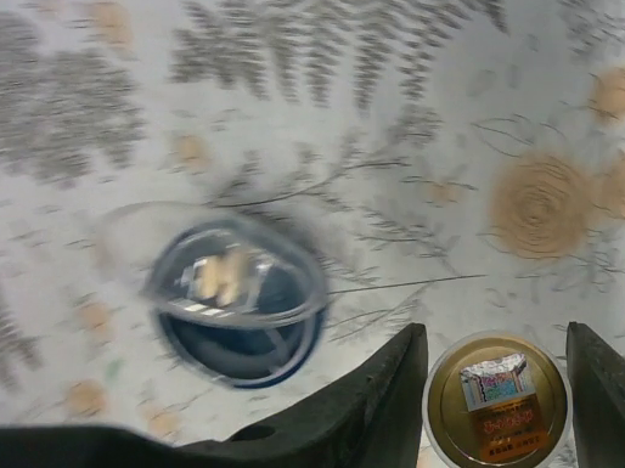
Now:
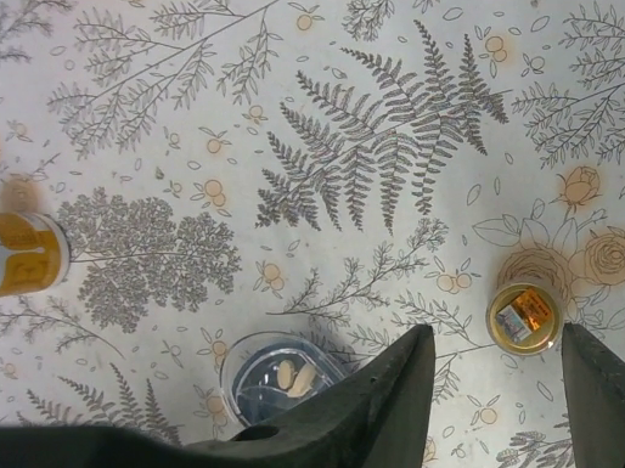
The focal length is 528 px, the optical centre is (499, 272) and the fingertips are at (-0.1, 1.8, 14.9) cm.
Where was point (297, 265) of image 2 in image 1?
[228, 143]
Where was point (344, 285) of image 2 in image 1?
[292, 178]
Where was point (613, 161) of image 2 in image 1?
out of view
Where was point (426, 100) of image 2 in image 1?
out of view
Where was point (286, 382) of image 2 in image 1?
[211, 288]
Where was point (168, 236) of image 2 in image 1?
[31, 74]
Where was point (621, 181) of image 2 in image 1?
out of view
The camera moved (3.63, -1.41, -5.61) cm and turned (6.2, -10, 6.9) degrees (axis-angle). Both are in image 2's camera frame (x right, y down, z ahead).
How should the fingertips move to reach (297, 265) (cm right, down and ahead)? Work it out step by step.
In image 1: (228, 143)
Lens distortion: small
With the camera's turn undone = (228, 143) rotated by (-6.2, 10, -6.9) degrees = (330, 234)
Shift in x = 330 − 297 = 33 px
Pixels from centre = 330 − 499 = -169 px
Depth = (focal length × move right − pixels from centre × move ahead) ÷ shift = (528 × 3.63 − (-169) × (-5.61)) ÷ 33 = (1916.64 − 948.09) ÷ 33 = 968.55 ÷ 33 = 29.3 cm
Right of the camera = (x − centre x) × depth ÷ focal length = (297 − 499) × 29.3 ÷ 528 = -11.2 cm
Down from the camera = (y − centre y) × depth ÷ focal length = (265 − 272) × 29.3 ÷ 528 = -0.4 cm
Offset = (right, down, depth) − fingertips = (-11.2, -0.4, 29.3) − (-0.1, 1.8, 14.9) = (-11.1, -2.2, 14.4) cm
If I closed now, would that point be between the fingertips? no
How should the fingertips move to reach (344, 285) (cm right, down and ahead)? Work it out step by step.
In image 1: (292, 178)
Lens distortion: small
With the camera's turn undone = (292, 178) rotated by (-6.2, 10, -6.9) degrees = (388, 258)
Shift in x = 388 − 344 = 44 px
Pixels from centre = 388 − 499 = -111 px
Depth = (focal length × move right − pixels from centre × move ahead) ÷ shift = (528 × 3.63 − (-111) × (-5.61)) ÷ 44 = (1916.64 − 622.71) ÷ 44 = 1293.93 ÷ 44 = 29.4 cm
Right of the camera = (x − centre x) × depth ÷ focal length = (344 − 499) × 29.4 ÷ 528 = -8.6 cm
Down from the camera = (y − centre y) × depth ÷ focal length = (285 − 272) × 29.4 ÷ 528 = 0.7 cm
Offset = (right, down, depth) − fingertips = (-8.6, 0.7, 29.4) − (-0.1, 1.8, 14.9) = (-8.5, -1.1, 14.5) cm
If I closed now, would that point be between the fingertips? no
